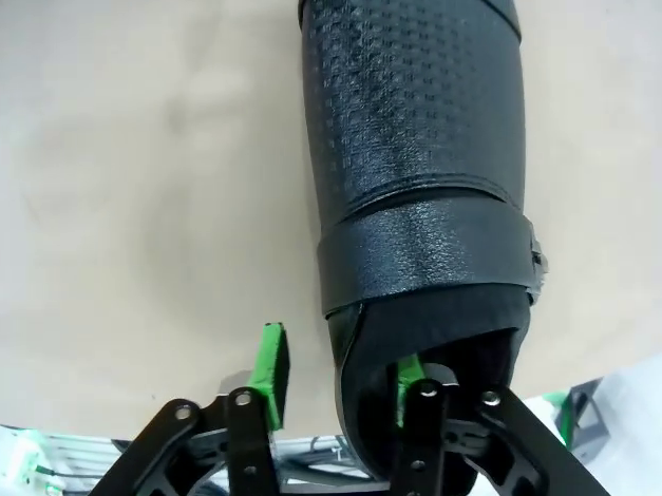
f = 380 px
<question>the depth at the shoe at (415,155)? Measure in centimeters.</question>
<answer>Along the camera's viewing axis, the shoe at (415,155) is 9.8 centimeters out.</answer>
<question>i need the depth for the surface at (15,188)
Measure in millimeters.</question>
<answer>The camera sees the surface at (15,188) at a depth of 149 millimeters.</answer>
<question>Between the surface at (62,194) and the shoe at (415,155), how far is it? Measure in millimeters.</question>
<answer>The shoe at (415,155) and the surface at (62,194) are 165 millimeters apart.</answer>
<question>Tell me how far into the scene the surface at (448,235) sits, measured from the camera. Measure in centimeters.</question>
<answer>Seen from the camera, the surface at (448,235) lies at a depth of 9.4 centimeters.</answer>
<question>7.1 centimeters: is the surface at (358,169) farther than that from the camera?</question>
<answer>yep</answer>
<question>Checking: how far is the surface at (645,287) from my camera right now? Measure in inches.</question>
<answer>Measured from the camera, the surface at (645,287) is 8.8 inches away.</answer>
